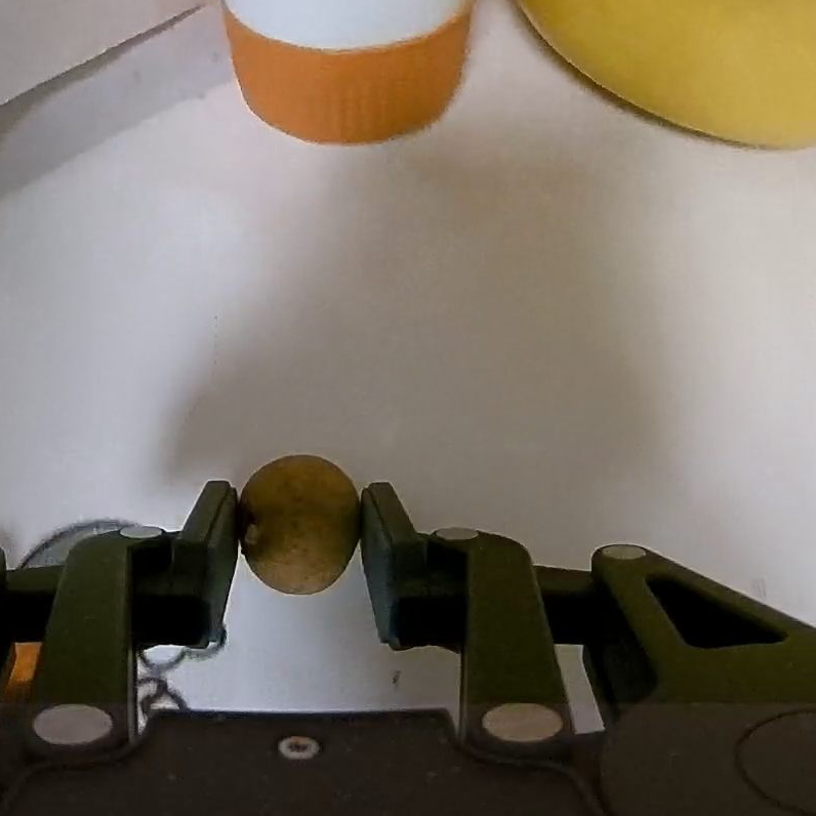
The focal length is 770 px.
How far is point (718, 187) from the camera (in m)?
0.237
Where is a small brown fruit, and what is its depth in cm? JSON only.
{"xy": [298, 507], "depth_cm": 12.4}
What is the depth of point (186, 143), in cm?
26.2
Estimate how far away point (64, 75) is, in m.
0.285
